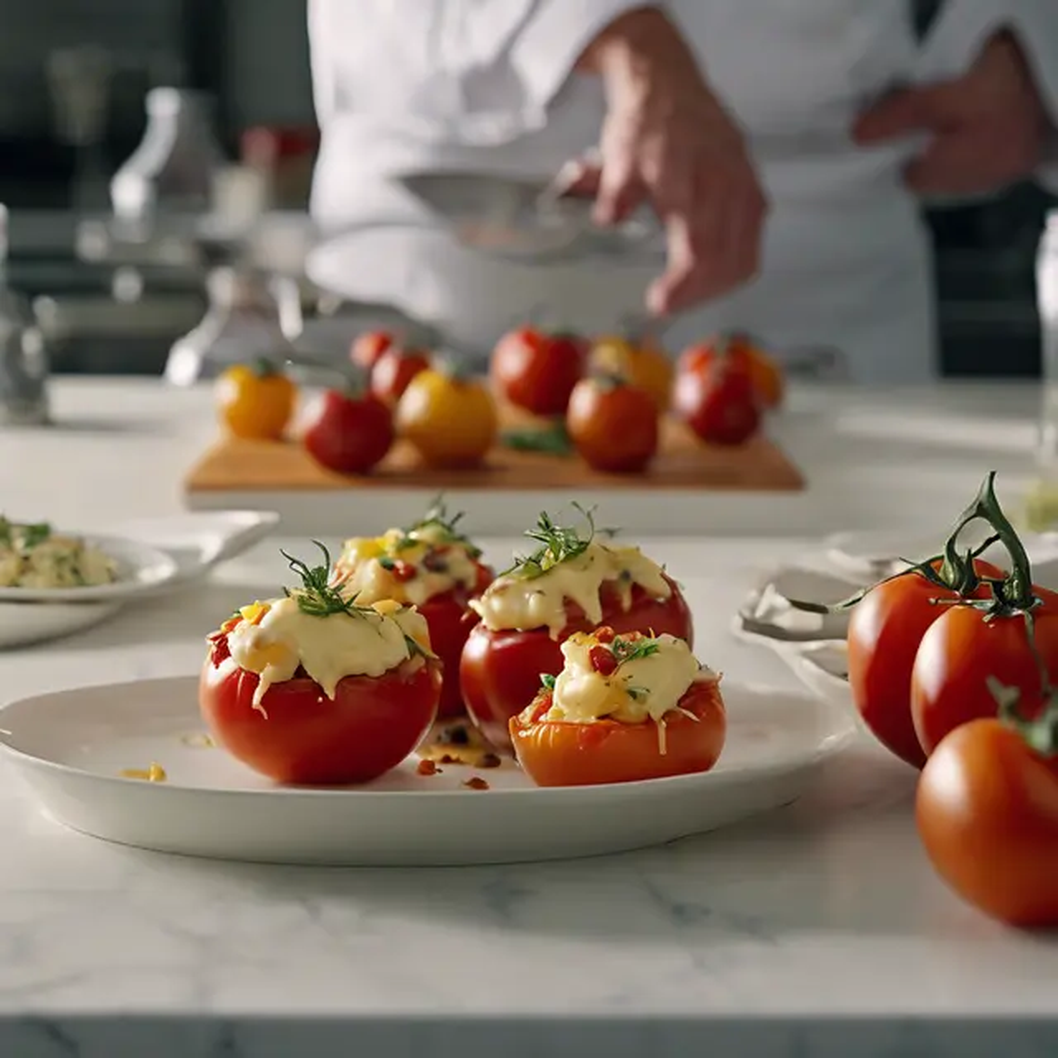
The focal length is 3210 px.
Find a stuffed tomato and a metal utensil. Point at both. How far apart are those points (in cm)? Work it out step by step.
Stuffed tomato: pixel (321, 685), depth ≈ 98.7 cm
Metal utensil: pixel (528, 219), depth ≈ 222.1 cm
Difference in the image plane ≈ 27.0 cm
Depth difference = 222.1 - 98.7 = 123.4 cm
Distance = √(difference in the image plane² + depth difference²) = √(27.0² + 123.4²) = 126.3 cm
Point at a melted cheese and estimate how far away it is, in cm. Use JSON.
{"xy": [324, 643], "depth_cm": 98.7}
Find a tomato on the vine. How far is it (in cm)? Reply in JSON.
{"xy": [896, 652], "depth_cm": 102.6}
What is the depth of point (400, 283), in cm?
241.2
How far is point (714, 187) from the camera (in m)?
2.108
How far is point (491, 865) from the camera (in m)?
0.975
